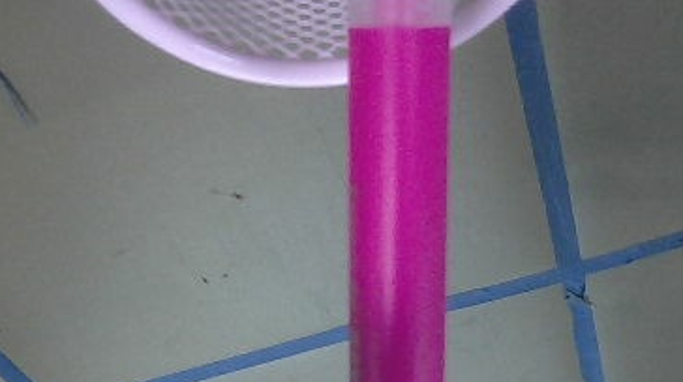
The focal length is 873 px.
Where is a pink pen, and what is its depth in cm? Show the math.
Location: (400, 280)
Edges: (349, 197), (446, 198)
Size in pixels = sqrt((446 - 349)**2 + (198 - 197)**2) = 97 px
Physical size ~ 1.4 cm
Distance from the camera = focal length * physical size / size in pixels = 873 * 1.4 / 97 = 12.6 cm
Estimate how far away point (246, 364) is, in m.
0.39
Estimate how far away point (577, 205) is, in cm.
33.1
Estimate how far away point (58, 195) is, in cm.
30.4
